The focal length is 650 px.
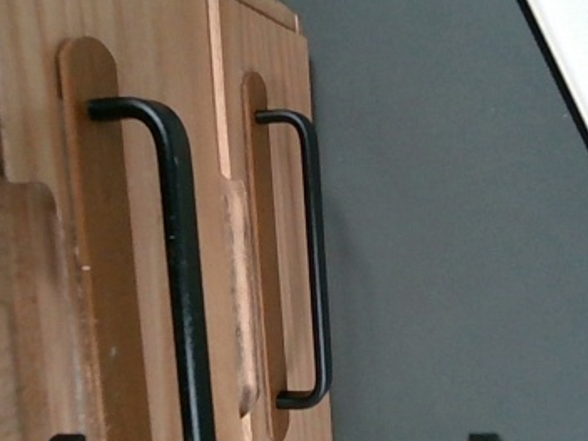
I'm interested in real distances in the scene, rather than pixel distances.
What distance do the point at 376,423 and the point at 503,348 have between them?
11.5cm

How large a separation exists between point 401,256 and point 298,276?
0.106 metres

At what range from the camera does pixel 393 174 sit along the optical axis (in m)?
0.469

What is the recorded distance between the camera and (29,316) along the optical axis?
7.39 inches

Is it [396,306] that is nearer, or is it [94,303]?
[94,303]

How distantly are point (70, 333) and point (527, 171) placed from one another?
33.7 cm

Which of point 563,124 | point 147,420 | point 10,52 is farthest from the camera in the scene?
point 563,124

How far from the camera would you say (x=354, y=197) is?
48.0cm

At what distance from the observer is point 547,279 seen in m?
0.444

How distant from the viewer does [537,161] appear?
437 millimetres

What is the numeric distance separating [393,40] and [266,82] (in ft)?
0.428

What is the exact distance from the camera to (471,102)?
445mm

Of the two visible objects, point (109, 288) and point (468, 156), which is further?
point (468, 156)

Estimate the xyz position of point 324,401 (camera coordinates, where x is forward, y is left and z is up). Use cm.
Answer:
(47.6, -2.3, -13.4)

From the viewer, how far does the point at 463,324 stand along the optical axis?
0.466 metres

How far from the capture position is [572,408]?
0.449 m

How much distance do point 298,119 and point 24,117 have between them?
0.590 ft

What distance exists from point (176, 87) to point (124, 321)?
0.351 feet

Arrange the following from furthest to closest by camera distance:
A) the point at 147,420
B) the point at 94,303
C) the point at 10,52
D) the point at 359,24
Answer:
the point at 359,24
the point at 147,420
the point at 94,303
the point at 10,52

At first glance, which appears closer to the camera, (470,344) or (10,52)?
(10,52)

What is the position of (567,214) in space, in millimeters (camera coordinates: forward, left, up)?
(434, -187, 4)

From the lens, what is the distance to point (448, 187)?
45.8 cm

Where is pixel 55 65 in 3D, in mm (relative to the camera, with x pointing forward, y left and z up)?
(205, 75, 49)
